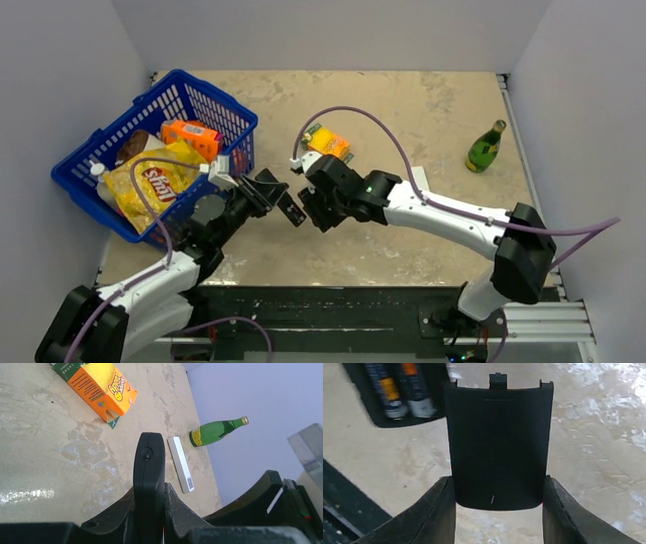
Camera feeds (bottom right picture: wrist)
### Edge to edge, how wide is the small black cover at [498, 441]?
The small black cover at [498, 441]: about 3.8 cm.

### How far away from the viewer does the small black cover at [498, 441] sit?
About 13.2 cm.

